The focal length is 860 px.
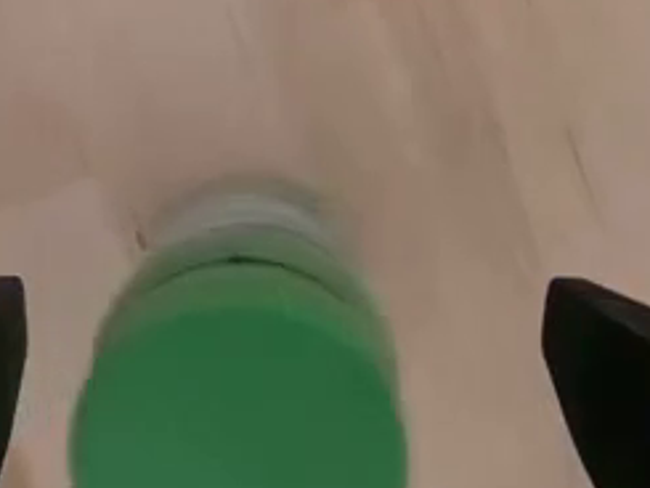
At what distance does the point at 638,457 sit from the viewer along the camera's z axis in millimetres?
95

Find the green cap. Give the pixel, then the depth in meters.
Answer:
(240, 436), 0.107 meters

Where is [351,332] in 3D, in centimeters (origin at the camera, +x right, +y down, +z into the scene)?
(0.3, 1.1, 11.1)

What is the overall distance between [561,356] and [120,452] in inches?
2.15

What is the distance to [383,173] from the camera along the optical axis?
20.1 cm

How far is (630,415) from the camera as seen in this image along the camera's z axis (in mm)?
95

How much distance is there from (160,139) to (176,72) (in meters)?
0.016

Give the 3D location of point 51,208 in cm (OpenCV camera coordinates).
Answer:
(-6.5, -0.8, 19.8)

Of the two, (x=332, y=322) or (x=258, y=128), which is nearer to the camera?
(x=332, y=322)

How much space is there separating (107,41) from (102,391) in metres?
0.109

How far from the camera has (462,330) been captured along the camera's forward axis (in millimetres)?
210

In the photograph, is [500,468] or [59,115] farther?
[500,468]

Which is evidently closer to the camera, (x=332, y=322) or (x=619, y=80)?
(x=332, y=322)

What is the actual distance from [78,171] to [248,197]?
4.0 cm

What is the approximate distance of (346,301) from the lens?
0.122m

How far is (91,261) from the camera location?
0.201 meters

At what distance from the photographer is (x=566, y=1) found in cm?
19.5

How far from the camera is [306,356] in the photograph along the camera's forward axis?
0.353 ft
